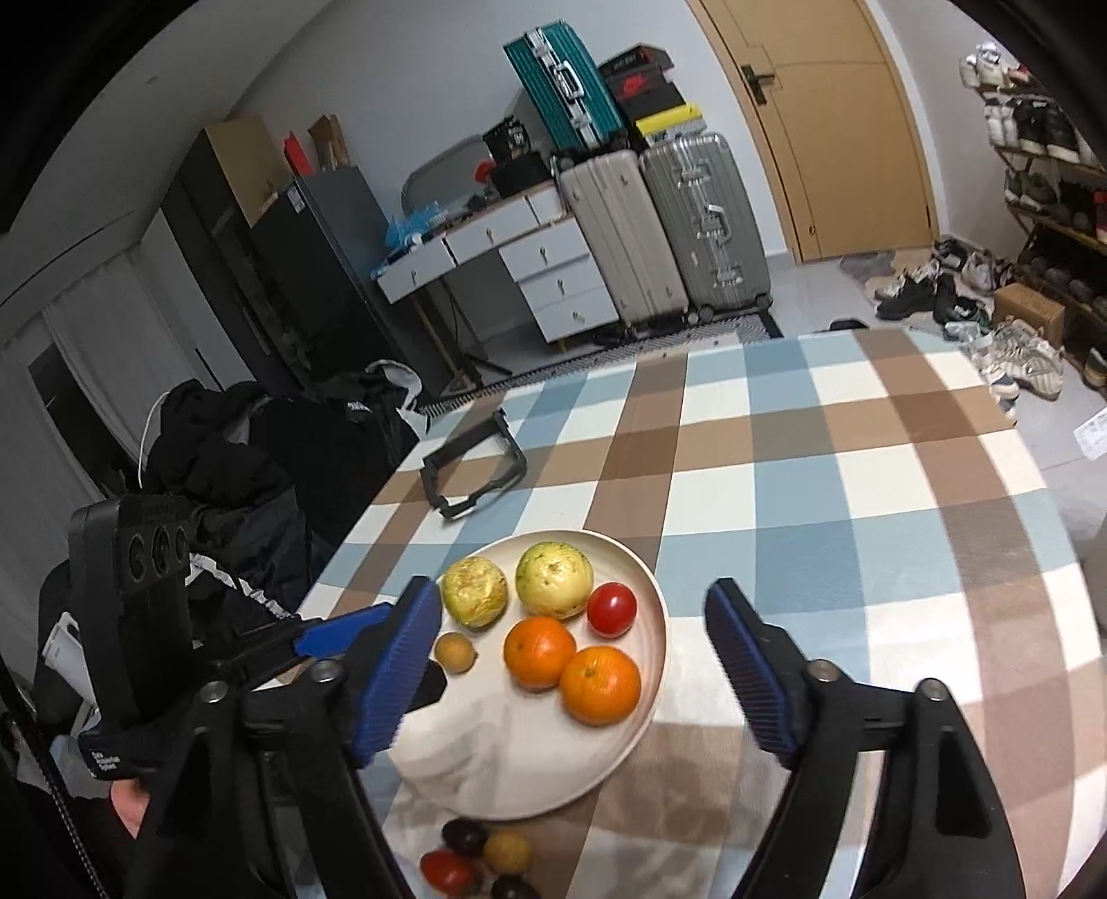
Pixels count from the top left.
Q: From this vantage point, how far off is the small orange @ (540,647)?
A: 8.4 in
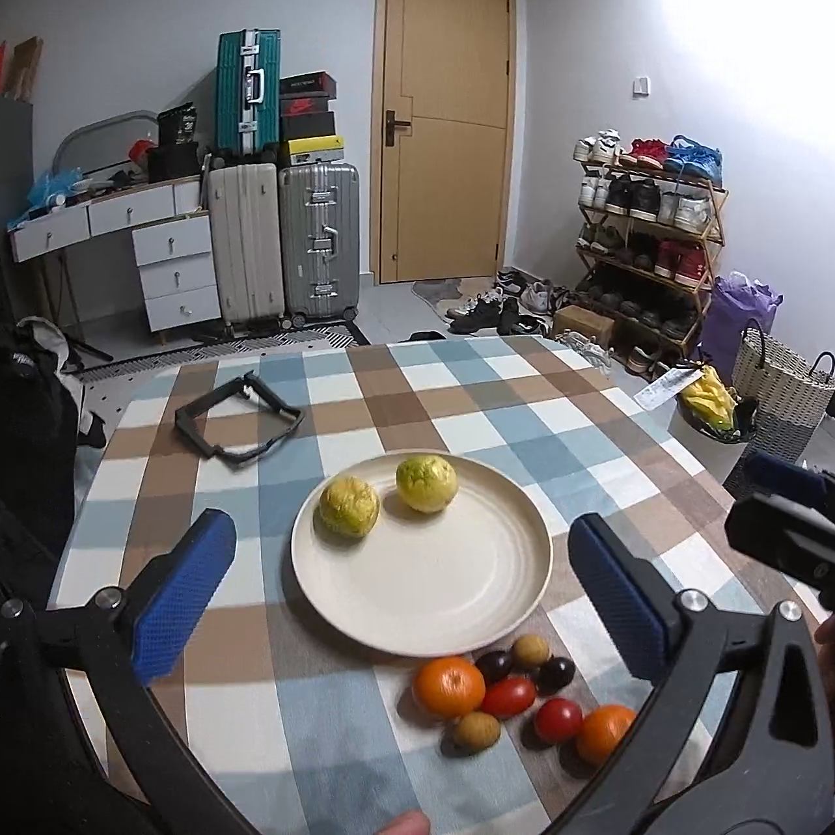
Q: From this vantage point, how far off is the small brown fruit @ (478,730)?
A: 6.6 in
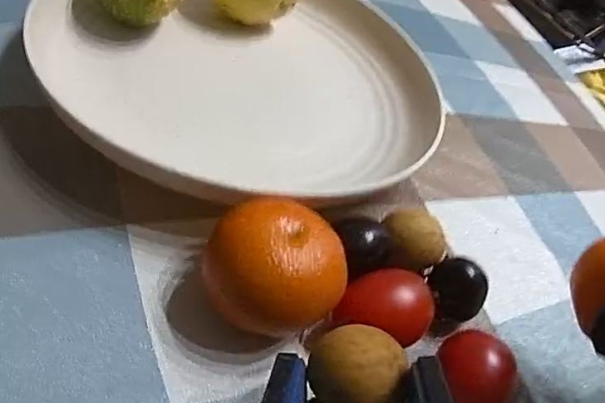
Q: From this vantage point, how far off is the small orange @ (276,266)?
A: 5.3 in
